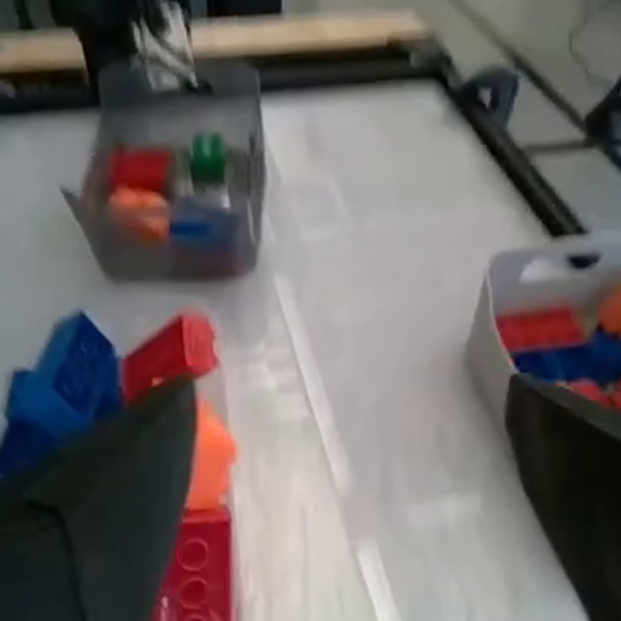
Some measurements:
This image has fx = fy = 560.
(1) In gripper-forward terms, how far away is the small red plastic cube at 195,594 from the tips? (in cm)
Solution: Looks like 8.1 cm.
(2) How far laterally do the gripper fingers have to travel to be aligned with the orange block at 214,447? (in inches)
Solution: 1.8 in left to line up with the orange block at 214,447.
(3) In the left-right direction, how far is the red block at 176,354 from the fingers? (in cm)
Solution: 7.4 cm left to line up with the red block at 176,354.
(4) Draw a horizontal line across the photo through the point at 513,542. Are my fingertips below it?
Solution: No.
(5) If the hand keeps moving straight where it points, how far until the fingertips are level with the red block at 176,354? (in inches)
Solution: It's 7.0 in.
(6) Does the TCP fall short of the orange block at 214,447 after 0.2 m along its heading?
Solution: No
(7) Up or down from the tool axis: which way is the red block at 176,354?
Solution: In the gripper's own frame, the vertical direction toward the red block at 176,354 is down.
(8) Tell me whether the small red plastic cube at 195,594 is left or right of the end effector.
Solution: Going by the photo, left.
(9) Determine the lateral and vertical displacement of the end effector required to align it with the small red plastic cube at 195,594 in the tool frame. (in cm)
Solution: Aligning the claw with the small red plastic cube at 195,594 in the gripper's own frame takes 5.2 cm left and 13.7 cm down.
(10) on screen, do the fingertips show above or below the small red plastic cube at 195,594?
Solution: In the picture, the fingertips are above the small red plastic cube at 195,594.
